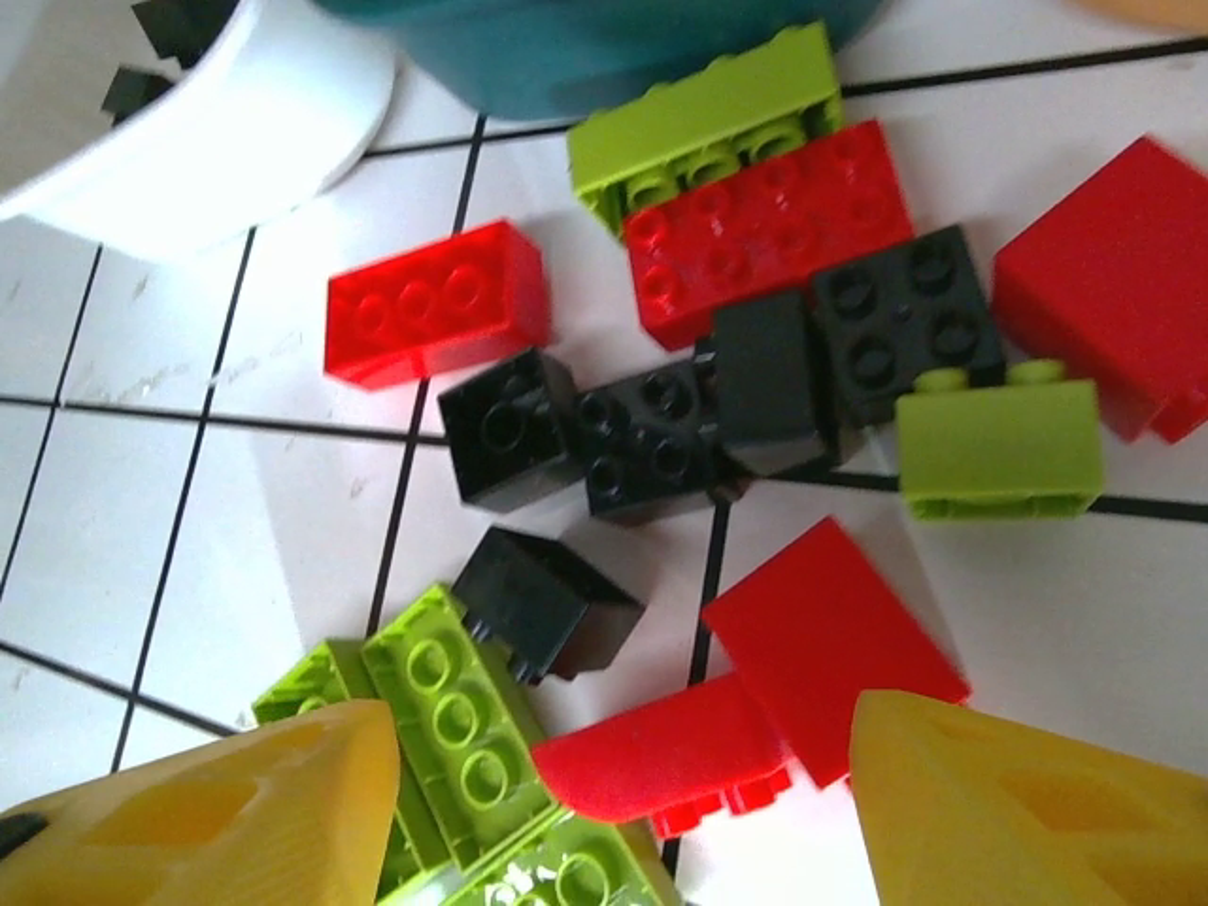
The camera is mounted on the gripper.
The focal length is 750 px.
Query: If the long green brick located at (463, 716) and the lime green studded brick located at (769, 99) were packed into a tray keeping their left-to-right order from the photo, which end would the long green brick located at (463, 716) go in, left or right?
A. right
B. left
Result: B.
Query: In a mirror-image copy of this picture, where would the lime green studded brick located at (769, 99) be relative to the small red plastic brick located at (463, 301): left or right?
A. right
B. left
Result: B.
